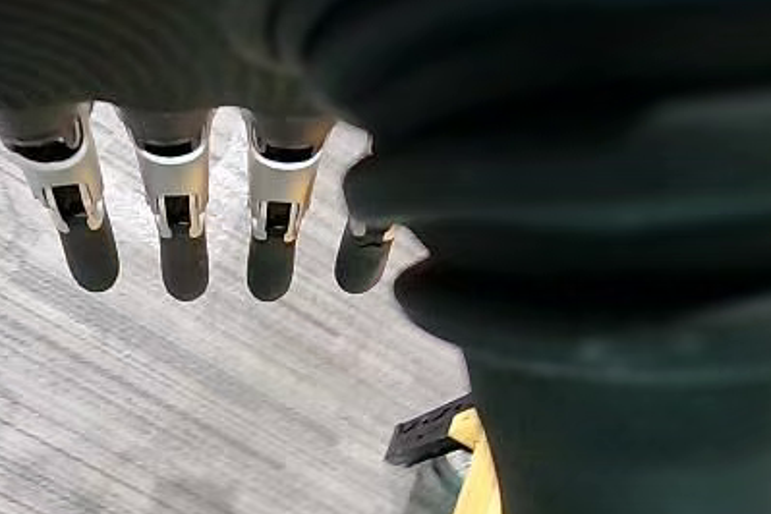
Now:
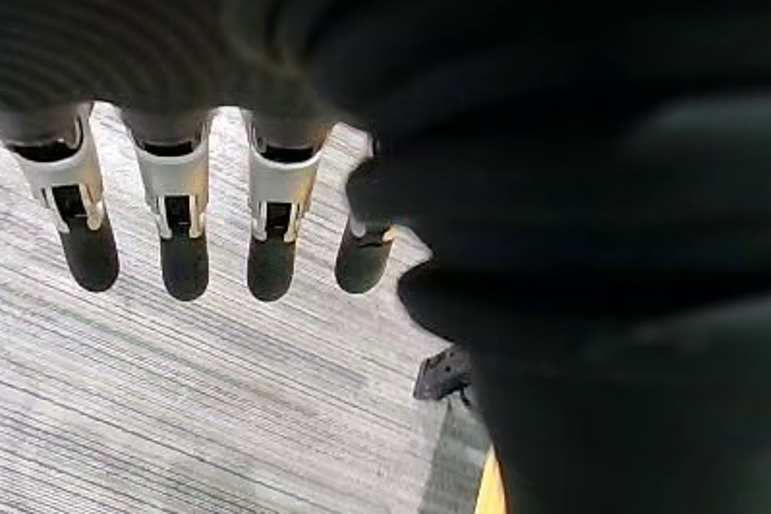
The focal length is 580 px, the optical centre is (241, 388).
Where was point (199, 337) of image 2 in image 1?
[174, 377]
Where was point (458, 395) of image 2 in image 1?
[430, 463]
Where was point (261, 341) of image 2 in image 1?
[237, 388]
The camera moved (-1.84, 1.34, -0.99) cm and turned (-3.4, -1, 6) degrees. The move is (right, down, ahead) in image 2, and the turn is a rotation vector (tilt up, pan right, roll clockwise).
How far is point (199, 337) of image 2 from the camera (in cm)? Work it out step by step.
Same point in image 1: (174, 377)
Lens distortion: small
Without the rotation = (174, 377) rotated by (3.4, 1, -6) degrees = (181, 349)
Shift in x = 181 - 199 = -18 px
Pixels from centre = 181 - 241 = -60 px
Depth = (focal length × move right - pixels from centre × move ahead) / shift = (580 × (-1.84) - (-60) × (-0.99)) / (-18) = (-1067.2 - 59.4) / (-18) = -1126.6 / (-18) = 62.6 cm
